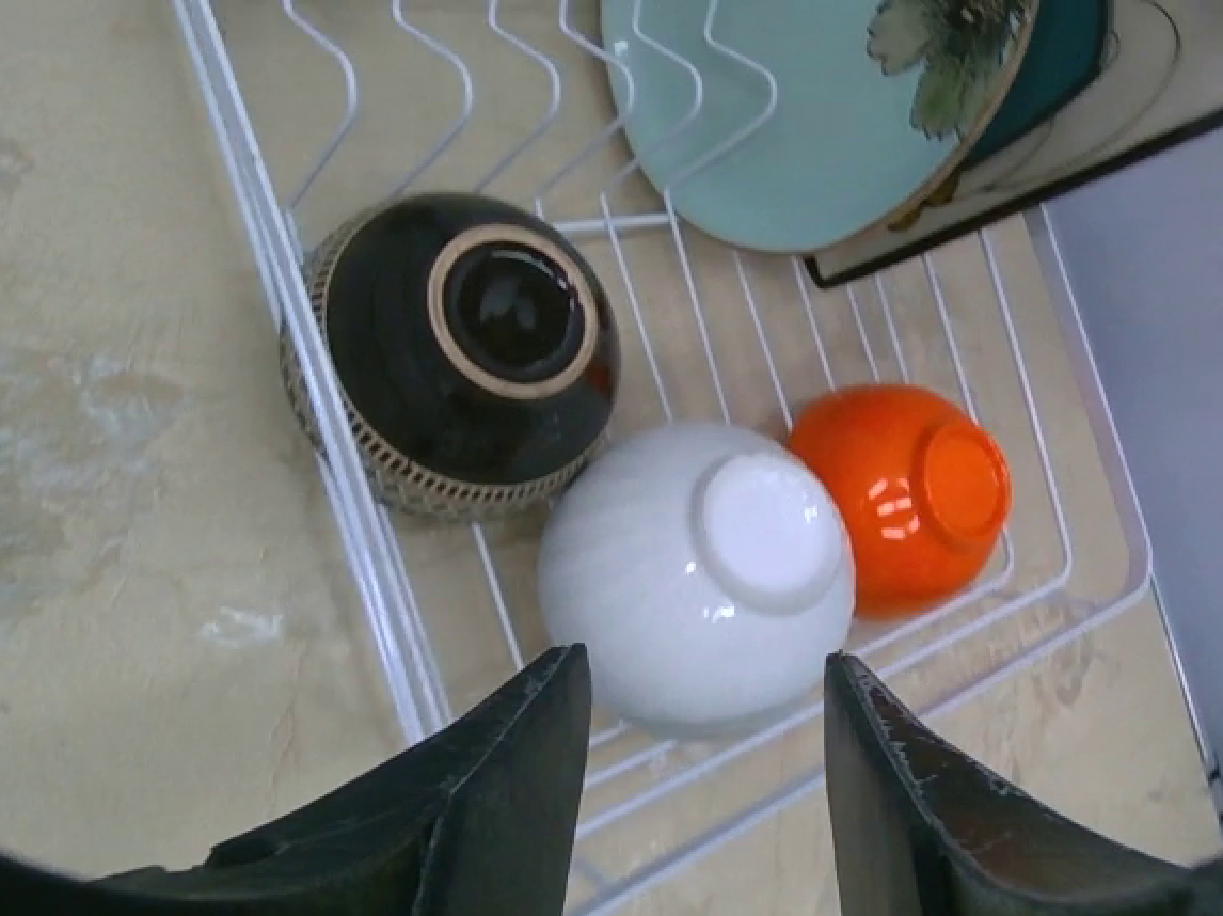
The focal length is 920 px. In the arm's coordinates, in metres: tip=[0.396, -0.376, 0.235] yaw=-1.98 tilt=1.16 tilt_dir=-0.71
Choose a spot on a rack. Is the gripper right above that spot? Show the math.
Rack: at (357, 116)
Where the gripper would land: (379, 699)
Offset right in the image ~ -0.032 m
Offset up in the image ~ 0.214 m
Image right, in the arm's axes = (cos(yaw), sin(yaw)) = (cos(-1.98), sin(-1.98)) = (-0.398, -0.917)
Image up, in the arm's axes = (-sin(yaw), cos(yaw)) = (0.917, -0.398)
Move = offset right * image right + offset up * image up = -0.032 * (-0.398, -0.917) + 0.214 * (0.917, -0.398) = (0.209, -0.056) m
New position = tip + move = (0.396, -0.376) + (0.209, -0.056) = (0.605, -0.432) m
Length of the move = sqrt(0.209**2 + (-0.056)**2) = 0.216 m
Lined up (within 0.02 m)? 0.216 >= 0.02, so no
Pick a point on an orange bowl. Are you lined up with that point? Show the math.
Orange bowl: at (910, 468)
Where the gripper would land: (379, 699)
Offset right in the image ~ 0.177 m
Offset up in the image ~ 0.094 m
Image right, in the arm's axes = (cos(yaw), sin(yaw)) = (cos(-1.98), sin(-1.98)) = (-0.398, -0.917)
Image up, in the arm's axes = (-sin(yaw), cos(yaw)) = (0.917, -0.398)
Move = offset right * image right + offset up * image up = 0.177 * (-0.398, -0.917) + 0.094 * (0.917, -0.398) = (0.016, -0.200) m
New position = tip + move = (0.396, -0.376) + (0.016, -0.200) = (0.412, -0.576) m
Length of the move = sqrt(0.016**2 + (-0.200)**2) = 0.201 m
Lined up (within 0.02 m)? 0.201 >= 0.02, so no
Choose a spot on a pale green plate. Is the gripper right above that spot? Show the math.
Pale green plate: at (835, 165)
Where the gripper would land: (379, 699)
Offset right in the image ~ 0.120 m
Offset up in the image ~ 0.197 m
Image right, in the arm's axes = (cos(yaw), sin(yaw)) = (cos(-1.98), sin(-1.98)) = (-0.398, -0.917)
Image up, in the arm's axes = (-sin(yaw), cos(yaw)) = (0.917, -0.398)
Move = offset right * image right + offset up * image up = 0.120 * (-0.398, -0.917) + 0.197 * (0.917, -0.398) = (0.133, -0.188) m
New position = tip + move = (0.396, -0.376) + (0.133, -0.188) = (0.529, -0.564) m
Length of the move = sqrt(0.133**2 + (-0.188)**2) = 0.230 m
Lined up (within 0.02 m)? 0.230 >= 0.02, so no
